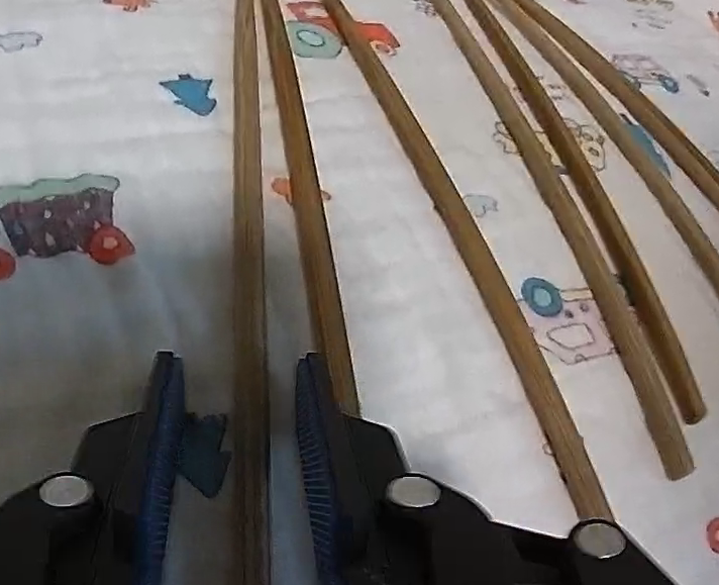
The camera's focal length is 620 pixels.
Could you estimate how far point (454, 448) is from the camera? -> About 14.1 centimeters
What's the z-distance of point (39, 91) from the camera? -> About 15.5 centimeters
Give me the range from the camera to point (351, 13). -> About 22.1 centimeters
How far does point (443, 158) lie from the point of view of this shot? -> About 19.1 centimeters
